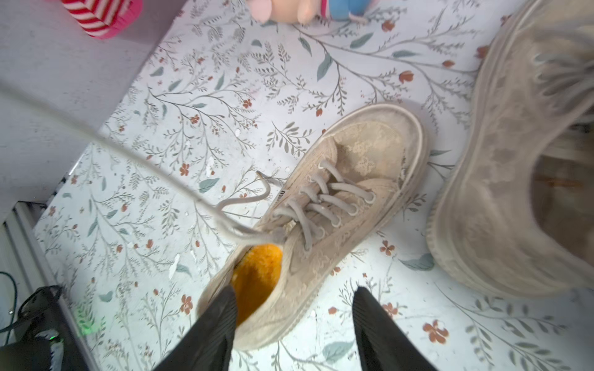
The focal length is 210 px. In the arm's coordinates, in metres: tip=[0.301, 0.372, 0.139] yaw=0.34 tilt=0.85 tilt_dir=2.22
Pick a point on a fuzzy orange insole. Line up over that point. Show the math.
Fuzzy orange insole: at (256, 269)
Going straight down, the gripper lands at: (335, 278)
Offset right in the picture ≈ -0.064 m
Offset up in the picture ≈ 0.007 m
Picture right, in the arm's axes = (cos(yaw), sin(yaw)) = (cos(0.34), sin(0.34)) = (0.943, 0.333)
Picture up, in the arm's axes = (-sin(yaw), cos(yaw)) = (-0.333, 0.943)
Move = offset right * picture right + offset up * picture up = -0.064 * (0.943, 0.333) + 0.007 * (-0.333, 0.943) = (-0.063, -0.015) m
Goal = tip + move = (0.301, 0.372) + (-0.063, -0.015) = (0.238, 0.357) m
Length of the move = sqrt((-0.063)^2 + (-0.015)^2) = 0.065 m
Lined up already (within 0.02 m)? 0.065 >= 0.02, so no
